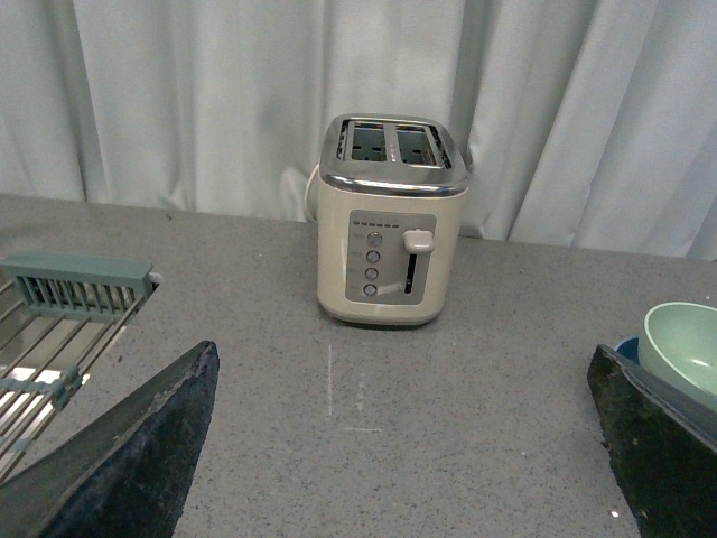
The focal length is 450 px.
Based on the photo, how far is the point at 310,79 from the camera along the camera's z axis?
63.4cm

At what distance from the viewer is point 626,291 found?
24.65 inches

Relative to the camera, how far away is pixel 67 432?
0.381 meters

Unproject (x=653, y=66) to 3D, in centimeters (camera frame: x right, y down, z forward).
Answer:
(37.9, -26.8, 56.7)

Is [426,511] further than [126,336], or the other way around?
[126,336]

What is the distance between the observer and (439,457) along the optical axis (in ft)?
1.246

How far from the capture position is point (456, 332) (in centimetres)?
52.5

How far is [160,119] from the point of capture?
2.204 feet

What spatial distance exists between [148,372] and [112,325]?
7.70 inches

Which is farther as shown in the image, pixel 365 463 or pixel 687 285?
pixel 687 285

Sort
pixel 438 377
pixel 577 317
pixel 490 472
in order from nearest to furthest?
pixel 490 472 < pixel 438 377 < pixel 577 317

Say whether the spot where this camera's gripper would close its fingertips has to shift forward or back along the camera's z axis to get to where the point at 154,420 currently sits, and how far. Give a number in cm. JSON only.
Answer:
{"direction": "back", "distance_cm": 2.9}

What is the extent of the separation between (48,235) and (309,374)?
498 millimetres

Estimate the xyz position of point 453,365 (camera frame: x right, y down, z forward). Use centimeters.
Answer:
(10.1, 9.6, 47.7)

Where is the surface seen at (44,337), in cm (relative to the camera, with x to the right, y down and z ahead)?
(-39.4, 7.8, 55.6)

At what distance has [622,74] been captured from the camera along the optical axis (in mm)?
554

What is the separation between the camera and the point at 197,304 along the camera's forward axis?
543mm

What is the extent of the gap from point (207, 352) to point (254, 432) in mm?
327

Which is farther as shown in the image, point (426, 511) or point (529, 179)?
point (529, 179)

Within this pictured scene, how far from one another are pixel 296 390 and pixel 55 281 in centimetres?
40.0

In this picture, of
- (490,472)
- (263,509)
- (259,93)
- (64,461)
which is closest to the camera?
(64,461)

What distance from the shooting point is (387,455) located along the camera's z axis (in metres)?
0.379

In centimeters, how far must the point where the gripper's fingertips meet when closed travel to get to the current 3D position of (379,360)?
38.2

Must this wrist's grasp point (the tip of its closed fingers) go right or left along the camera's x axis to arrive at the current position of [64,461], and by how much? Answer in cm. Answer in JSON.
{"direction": "left", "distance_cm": 5.3}

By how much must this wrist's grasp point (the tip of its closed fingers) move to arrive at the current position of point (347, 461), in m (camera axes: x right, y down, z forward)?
(-0.019, 0.136, 0.270)

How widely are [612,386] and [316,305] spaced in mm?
475

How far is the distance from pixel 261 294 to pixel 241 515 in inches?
11.28
